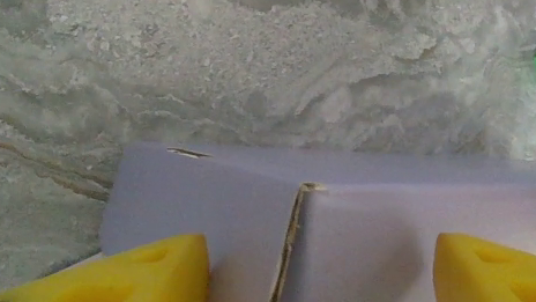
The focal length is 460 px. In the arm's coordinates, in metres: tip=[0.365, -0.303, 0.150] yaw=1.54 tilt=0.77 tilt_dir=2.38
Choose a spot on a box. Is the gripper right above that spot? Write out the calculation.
Box: at (322, 236)
Going straight down, the gripper lands at: (320, 260)
Error right in the picture ≈ -0.005 m
Error up in the picture ≈ 0.008 m
Picture right, in the arm's axes = (cos(yaw), sin(yaw)) = (cos(1.54), sin(1.54)) = (0.031, 1.000)
Picture up, in the arm's axes = (-sin(yaw), cos(yaw)) = (-1.000, 0.031)
Move = error right × picture right + error up × picture up = -0.005 × (0.031, 1.000) + 0.008 × (-1.000, 0.031) = (-0.008, -0.005) m
Target = tip + move = (0.365, -0.303) + (-0.008, -0.005) = (0.357, -0.308) m
Length of the move = √((-0.008)² + (-0.005)²) = 0.009 m
Lined up (within 0.02 m)? 0.009 < 0.02, so yes
